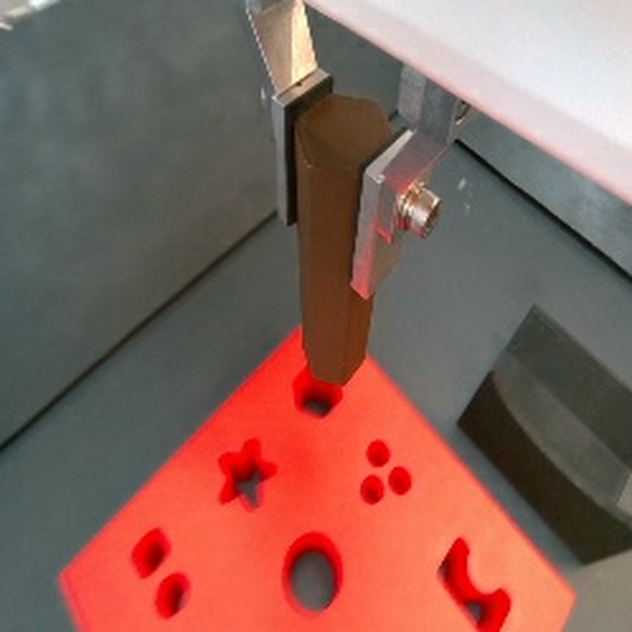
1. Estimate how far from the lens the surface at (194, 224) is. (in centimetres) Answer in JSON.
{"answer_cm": 39.2}
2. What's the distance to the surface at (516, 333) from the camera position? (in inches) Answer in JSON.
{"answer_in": 14.4}
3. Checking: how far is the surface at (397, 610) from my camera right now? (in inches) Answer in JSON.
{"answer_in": 9.5}
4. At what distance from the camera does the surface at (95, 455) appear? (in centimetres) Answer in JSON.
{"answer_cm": 32.5}
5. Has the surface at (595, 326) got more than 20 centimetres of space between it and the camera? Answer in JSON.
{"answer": true}
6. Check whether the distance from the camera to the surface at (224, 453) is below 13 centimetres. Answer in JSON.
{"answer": false}
